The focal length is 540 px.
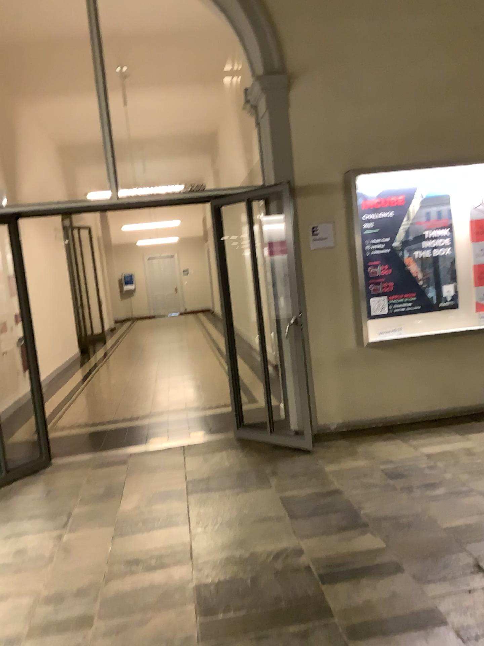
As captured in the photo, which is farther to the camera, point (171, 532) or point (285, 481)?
point (285, 481)

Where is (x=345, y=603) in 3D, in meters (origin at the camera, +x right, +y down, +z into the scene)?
(0.46, 1.26, 2.36)

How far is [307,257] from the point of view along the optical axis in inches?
184

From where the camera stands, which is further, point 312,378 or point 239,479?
point 312,378

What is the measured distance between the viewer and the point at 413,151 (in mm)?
4637

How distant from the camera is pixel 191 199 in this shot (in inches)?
179

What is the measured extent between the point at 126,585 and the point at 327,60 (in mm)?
4130

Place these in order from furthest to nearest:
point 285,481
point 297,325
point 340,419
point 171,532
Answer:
point 340,419 > point 297,325 > point 285,481 > point 171,532

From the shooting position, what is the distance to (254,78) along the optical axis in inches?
177

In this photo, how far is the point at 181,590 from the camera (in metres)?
2.57

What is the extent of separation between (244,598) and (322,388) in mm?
2429

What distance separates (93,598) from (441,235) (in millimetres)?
3830

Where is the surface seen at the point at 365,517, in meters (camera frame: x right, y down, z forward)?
(0.72, 1.16, 3.10)

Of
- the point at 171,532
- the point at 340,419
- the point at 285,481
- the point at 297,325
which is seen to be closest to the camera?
the point at 171,532

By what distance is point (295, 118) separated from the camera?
14.8 ft

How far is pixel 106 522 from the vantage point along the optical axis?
3369mm

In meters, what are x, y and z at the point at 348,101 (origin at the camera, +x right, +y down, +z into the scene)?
(0.90, -1.82, 4.54)

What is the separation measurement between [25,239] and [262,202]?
208 centimetres

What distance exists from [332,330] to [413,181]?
145cm

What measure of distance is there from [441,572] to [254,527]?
1.04 metres

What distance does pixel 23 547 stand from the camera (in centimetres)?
315

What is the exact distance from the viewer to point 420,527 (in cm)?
293
